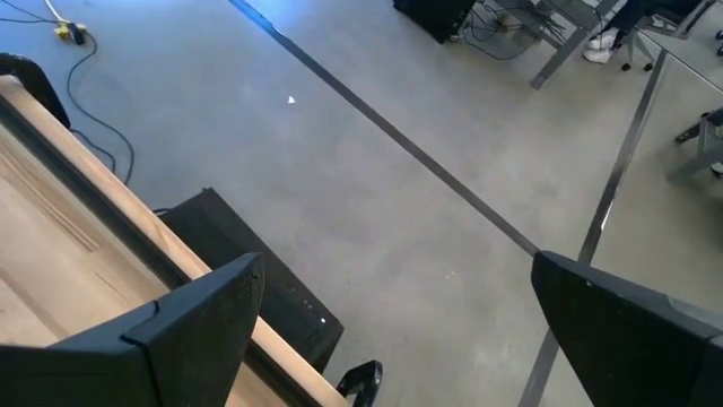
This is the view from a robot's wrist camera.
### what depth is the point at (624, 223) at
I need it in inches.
approx. 91.3 in

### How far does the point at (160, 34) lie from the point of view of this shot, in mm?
approx. 1861 mm

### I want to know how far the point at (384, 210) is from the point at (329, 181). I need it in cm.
approx. 29.9 cm

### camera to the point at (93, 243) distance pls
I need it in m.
approx. 0.405 m

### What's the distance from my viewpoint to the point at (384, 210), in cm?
approx. 176.3 cm

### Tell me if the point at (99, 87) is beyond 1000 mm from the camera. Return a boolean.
true

